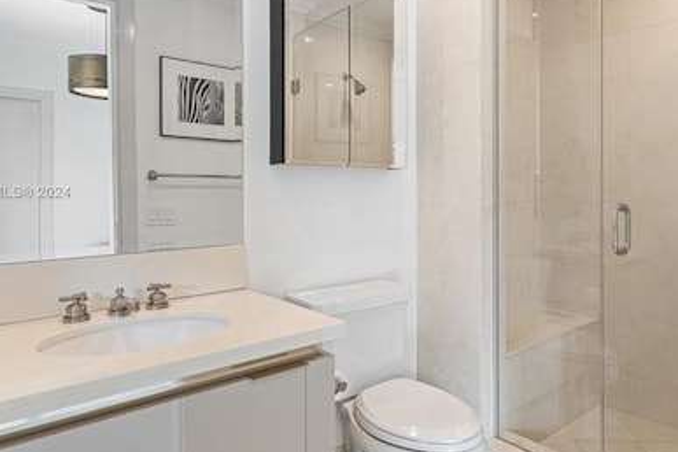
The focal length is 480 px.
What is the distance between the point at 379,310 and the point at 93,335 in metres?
0.89

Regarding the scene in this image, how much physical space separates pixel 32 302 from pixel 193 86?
0.72 metres

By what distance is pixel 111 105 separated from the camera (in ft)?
4.70

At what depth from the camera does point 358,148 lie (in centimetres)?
182

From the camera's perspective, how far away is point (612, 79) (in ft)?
6.49

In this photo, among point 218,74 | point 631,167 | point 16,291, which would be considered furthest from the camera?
point 631,167

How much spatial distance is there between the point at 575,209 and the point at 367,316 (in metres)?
1.08

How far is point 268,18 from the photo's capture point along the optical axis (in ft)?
5.41

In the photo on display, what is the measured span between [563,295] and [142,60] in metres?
1.88

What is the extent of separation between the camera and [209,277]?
159cm

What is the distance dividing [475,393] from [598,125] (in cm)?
127

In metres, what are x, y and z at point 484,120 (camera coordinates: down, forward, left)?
(-0.42, 1.81, -0.58)

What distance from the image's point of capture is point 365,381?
1.77 meters

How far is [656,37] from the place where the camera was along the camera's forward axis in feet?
6.11

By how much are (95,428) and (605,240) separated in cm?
192

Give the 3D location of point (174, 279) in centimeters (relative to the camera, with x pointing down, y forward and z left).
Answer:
(15, 153, 47)

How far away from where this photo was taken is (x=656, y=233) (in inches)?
75.8

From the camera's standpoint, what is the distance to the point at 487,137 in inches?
72.4

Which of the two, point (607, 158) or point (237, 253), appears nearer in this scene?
point (237, 253)

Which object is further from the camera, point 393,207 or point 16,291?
point 393,207

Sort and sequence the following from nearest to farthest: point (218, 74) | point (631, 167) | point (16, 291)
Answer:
point (16, 291) < point (218, 74) < point (631, 167)

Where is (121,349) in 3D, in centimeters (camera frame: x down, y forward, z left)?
(31, 134, 53)
